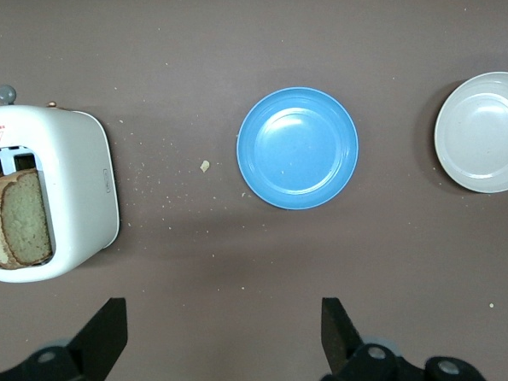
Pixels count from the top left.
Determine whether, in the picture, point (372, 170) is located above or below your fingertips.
In the picture, point (372, 170) is above the fingertips.
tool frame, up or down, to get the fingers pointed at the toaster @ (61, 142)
To aim directly at the toaster @ (61, 142), the end effector must shift, in its own frame, up.
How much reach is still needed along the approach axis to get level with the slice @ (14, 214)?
The gripper's remaining advance to be level with the slice @ (14, 214) is 0.195 m.
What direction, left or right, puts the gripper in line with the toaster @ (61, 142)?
The toaster lies to the gripper's left.
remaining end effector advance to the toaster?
The approach-axis offset between the TCP and the toaster is 0.256 m.
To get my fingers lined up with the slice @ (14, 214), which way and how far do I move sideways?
Laterally, the slice @ (14, 214) lies away from the gripper tips by 0.243 m left.
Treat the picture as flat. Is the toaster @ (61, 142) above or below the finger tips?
In the picture, the toaster @ (61, 142) is above the finger tips.
